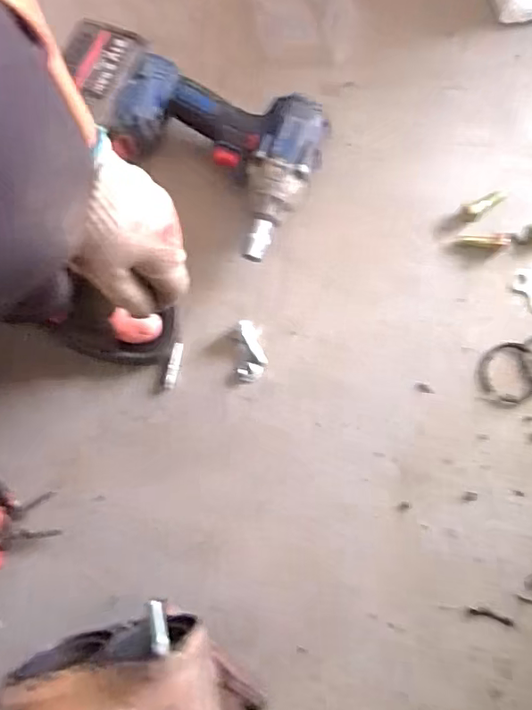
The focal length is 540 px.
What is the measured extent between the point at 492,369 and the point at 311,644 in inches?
12.23

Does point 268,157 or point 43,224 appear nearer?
point 43,224

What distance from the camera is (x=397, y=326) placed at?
536 millimetres

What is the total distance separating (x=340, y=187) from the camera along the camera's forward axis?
560mm

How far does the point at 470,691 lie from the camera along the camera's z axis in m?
0.475

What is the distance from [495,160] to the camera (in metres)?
0.557

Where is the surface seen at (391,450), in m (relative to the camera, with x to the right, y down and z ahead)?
(0.123, 0.091, 0.514)

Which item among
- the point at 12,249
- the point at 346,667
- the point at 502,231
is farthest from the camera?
the point at 502,231

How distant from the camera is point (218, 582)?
504 mm

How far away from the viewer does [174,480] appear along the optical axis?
1.710 feet

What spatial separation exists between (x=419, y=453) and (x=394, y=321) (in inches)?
5.25

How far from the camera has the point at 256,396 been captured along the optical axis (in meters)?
0.534

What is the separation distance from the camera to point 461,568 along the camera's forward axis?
49.8cm

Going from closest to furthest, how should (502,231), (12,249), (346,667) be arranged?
(12,249), (346,667), (502,231)

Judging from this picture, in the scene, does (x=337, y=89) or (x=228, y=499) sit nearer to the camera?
(x=228, y=499)

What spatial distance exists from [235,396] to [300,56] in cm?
38.6

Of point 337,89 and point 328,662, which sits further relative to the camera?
point 337,89

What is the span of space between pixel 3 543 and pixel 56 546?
45mm

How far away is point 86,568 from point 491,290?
47.6 centimetres

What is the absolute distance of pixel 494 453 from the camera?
1.672 feet

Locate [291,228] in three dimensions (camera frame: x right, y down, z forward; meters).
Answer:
(0.029, -0.135, 0.560)

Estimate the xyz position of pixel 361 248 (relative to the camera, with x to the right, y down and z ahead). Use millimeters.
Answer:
(103, -114, 555)

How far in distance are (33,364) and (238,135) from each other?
303 millimetres
